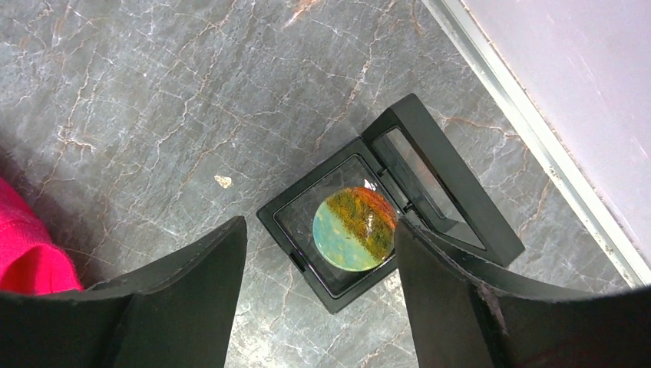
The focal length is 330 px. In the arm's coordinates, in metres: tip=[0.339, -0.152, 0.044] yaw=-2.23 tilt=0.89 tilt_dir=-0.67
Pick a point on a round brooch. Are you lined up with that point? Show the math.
Round brooch: at (355, 227)
Going straight down, the gripper lands at: (319, 217)
Gap right in the picture ≈ 0.019 m
Gap up in the picture ≈ -0.005 m
Picture right, in the arm's axes = (cos(yaw), sin(yaw)) = (cos(-2.23), sin(-2.23)) = (-0.612, -0.790)
Picture up, in the arm's axes = (-sin(yaw), cos(yaw)) = (0.790, -0.612)
Move = gap right · picture right + gap up · picture up = 0.019 · (-0.612, -0.790) + (-0.005) · (0.790, -0.612) = (-0.016, -0.012) m
Goal = tip + move = (0.339, -0.152) + (-0.016, -0.012) = (0.323, -0.164) m
Distance to move = √((-0.016)² + (-0.012)²) = 0.02000 m
Lined up (within 0.02 m)? 0.02000 ≥ 0.02, so no
